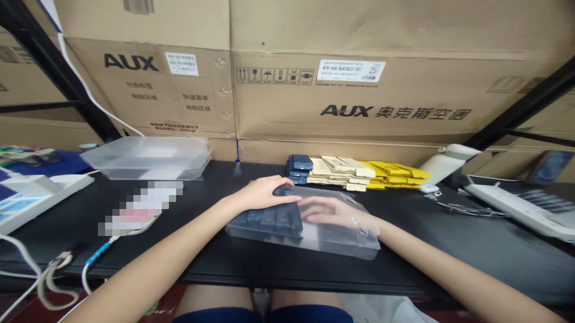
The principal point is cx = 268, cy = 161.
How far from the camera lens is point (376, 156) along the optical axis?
0.49m

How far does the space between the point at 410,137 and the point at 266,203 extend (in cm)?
50.2

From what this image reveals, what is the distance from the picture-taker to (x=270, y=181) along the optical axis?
0.28 meters

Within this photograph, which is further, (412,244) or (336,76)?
(336,76)

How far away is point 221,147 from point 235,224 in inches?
13.40

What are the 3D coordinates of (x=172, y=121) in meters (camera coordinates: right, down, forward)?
(-0.291, -0.162, 0.429)

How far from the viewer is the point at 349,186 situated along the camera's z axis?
40.7cm

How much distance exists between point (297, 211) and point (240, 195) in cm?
11.4

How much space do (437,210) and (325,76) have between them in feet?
1.72

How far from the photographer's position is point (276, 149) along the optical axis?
0.49 m

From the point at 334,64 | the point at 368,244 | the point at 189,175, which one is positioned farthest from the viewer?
the point at 189,175

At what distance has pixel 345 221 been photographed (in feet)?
0.82

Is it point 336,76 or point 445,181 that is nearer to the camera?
point 336,76

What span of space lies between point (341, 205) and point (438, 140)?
45.1 cm

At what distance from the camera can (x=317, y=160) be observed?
1.543ft

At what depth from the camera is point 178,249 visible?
7.45 inches

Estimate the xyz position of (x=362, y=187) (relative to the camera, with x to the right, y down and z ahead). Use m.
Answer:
(0.266, 0.097, 0.405)

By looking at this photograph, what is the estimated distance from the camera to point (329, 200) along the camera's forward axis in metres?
0.29

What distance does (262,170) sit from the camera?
1.707 feet

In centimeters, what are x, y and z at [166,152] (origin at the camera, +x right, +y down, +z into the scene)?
(-30.9, -3.9, 42.9)

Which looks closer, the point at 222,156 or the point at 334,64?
the point at 334,64

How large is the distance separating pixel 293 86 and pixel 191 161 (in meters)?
0.38

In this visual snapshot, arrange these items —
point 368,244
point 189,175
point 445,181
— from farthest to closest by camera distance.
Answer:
point 445,181, point 189,175, point 368,244
